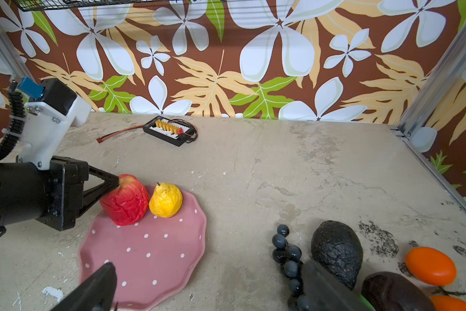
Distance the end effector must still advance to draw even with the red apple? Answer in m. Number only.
0.170
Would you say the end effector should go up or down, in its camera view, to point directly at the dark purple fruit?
down
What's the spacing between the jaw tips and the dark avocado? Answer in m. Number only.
0.222
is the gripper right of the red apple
Yep.
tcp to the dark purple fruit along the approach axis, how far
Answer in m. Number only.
0.054
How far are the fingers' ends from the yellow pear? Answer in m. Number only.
0.221
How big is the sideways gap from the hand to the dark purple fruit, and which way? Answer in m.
right: 0.200
